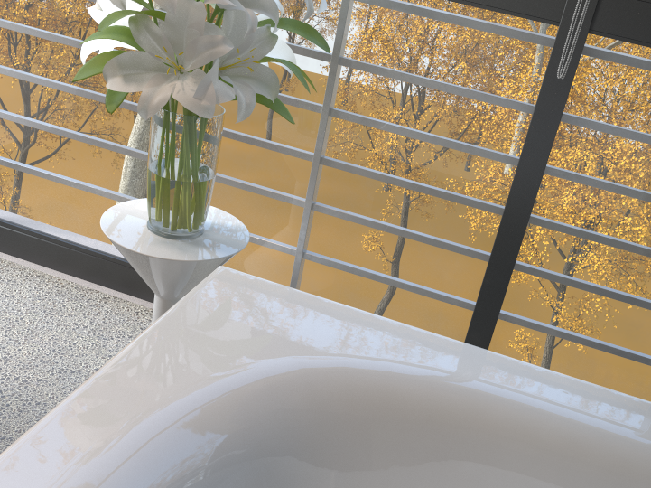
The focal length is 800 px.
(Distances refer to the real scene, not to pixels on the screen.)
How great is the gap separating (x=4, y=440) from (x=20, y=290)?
0.65 meters

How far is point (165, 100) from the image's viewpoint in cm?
136

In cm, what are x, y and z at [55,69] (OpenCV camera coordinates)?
(-1067, -690, 3201)

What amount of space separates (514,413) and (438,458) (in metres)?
0.14

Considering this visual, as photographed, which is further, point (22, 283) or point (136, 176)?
point (136, 176)

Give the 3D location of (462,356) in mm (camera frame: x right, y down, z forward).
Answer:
(233, 191, 1352)

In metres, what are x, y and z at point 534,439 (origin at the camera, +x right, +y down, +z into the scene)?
(0.32, 0.30, 1.22)

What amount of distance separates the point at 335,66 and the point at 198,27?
411 cm

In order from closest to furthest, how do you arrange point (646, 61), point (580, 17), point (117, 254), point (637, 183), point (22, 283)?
point (580, 17), point (22, 283), point (646, 61), point (117, 254), point (637, 183)

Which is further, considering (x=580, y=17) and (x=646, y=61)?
(x=646, y=61)

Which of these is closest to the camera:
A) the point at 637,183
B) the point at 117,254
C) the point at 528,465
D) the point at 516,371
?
the point at 528,465

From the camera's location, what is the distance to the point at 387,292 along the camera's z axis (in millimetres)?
61638

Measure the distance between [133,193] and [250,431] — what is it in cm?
1502

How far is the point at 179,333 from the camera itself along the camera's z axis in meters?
1.26

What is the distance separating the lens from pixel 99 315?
2207mm

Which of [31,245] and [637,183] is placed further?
[637,183]

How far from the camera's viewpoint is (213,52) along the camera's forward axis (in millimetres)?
1344

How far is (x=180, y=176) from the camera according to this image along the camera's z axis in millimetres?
1554

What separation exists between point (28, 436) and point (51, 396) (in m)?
0.92

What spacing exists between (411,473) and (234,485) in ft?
0.97

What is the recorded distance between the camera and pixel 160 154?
1.55 meters

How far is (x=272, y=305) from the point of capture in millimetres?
1391

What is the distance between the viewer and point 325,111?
5.58 meters
